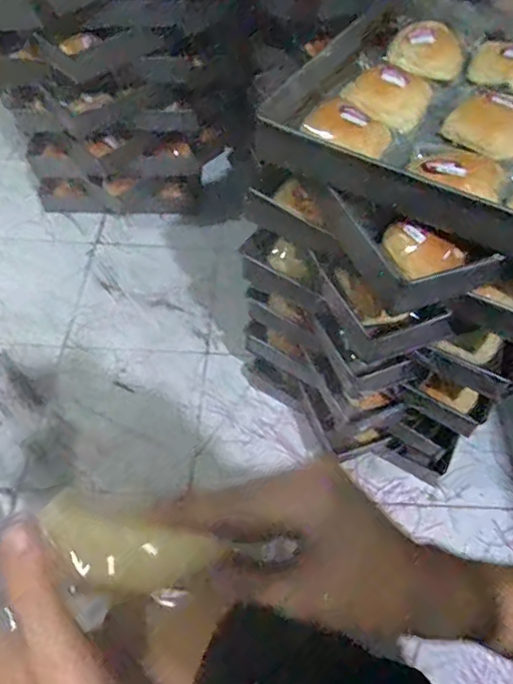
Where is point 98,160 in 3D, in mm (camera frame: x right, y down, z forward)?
(-345, -398, 1210)

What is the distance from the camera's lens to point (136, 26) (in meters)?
1.025

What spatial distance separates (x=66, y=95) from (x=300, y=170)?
695 millimetres

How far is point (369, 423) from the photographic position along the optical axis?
0.881 m

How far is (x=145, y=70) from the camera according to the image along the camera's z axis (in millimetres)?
1096

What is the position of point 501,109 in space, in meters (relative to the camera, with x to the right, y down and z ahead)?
(0.284, -0.270, 0.623)

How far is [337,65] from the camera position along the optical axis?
2.347 feet

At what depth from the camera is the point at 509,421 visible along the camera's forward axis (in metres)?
1.061

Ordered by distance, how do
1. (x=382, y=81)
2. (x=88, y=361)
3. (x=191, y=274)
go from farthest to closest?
(x=191, y=274) > (x=88, y=361) > (x=382, y=81)

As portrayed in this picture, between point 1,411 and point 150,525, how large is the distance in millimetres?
921

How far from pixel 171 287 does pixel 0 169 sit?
56.3 cm

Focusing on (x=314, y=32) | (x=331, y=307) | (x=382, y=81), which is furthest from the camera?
(x=314, y=32)

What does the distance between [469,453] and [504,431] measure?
0.081 metres

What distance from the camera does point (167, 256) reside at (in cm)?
132.1

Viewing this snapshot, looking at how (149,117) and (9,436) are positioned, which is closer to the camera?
(9,436)

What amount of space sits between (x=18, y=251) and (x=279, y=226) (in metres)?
0.823

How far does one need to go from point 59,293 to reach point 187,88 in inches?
20.59

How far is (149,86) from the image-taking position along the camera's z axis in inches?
44.69

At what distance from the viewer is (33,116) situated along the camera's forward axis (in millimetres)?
1146

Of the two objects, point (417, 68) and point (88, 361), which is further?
point (88, 361)

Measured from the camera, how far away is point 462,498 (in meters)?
1.002

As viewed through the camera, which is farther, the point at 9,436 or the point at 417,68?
the point at 9,436

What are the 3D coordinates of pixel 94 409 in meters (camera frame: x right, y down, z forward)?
(-0.309, 0.127, 1.102)
